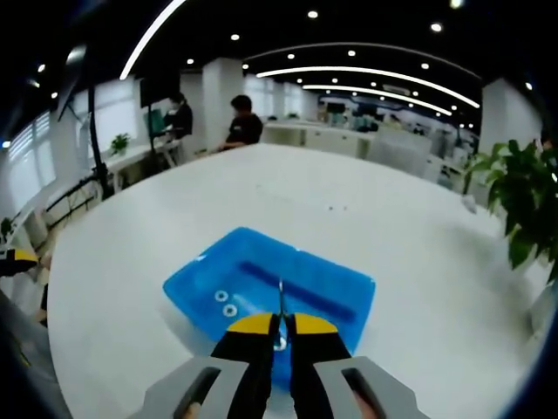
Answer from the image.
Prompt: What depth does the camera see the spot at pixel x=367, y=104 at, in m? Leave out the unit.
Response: 3.95

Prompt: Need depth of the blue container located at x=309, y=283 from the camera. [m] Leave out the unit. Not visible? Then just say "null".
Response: 0.20

